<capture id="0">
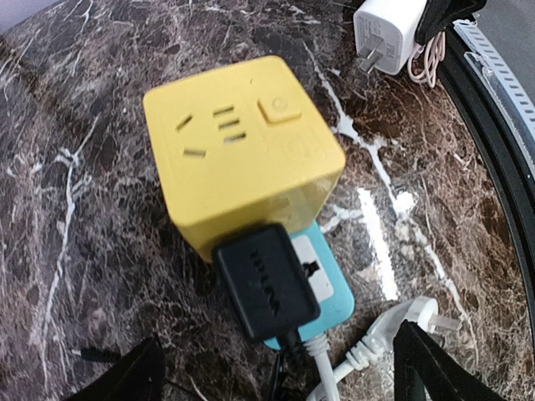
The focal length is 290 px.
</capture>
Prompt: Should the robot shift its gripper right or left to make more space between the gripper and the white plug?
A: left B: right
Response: A

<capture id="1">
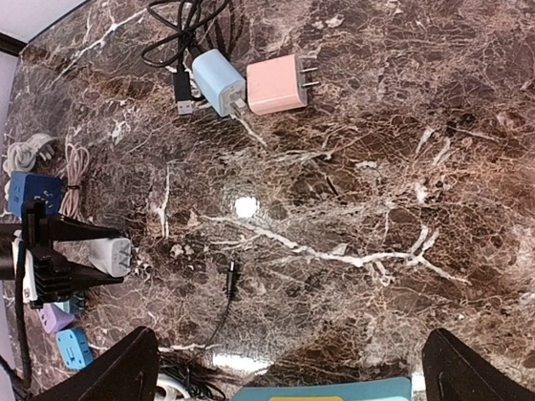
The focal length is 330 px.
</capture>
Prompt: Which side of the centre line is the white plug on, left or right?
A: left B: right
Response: A

